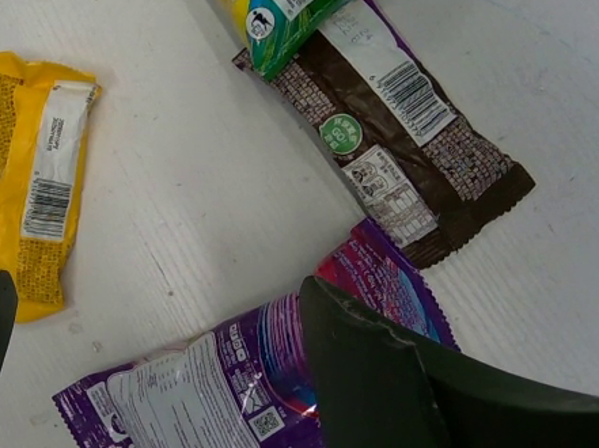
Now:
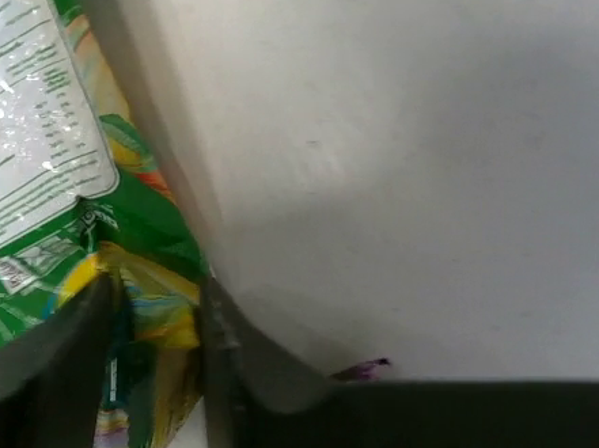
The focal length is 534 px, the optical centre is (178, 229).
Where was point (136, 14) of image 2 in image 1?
out of view
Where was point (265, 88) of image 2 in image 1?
out of view
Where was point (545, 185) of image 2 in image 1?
out of view
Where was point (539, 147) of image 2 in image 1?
out of view
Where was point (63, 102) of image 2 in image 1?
out of view
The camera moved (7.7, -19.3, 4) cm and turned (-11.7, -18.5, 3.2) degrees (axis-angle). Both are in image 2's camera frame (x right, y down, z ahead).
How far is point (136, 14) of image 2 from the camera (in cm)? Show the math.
Same point in image 1: out of view, so can't triangulate
Estimated depth ~ 15.4 cm
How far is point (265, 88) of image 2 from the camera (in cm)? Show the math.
Same point in image 1: out of view, so can't triangulate
Estimated depth ~ 13.7 cm
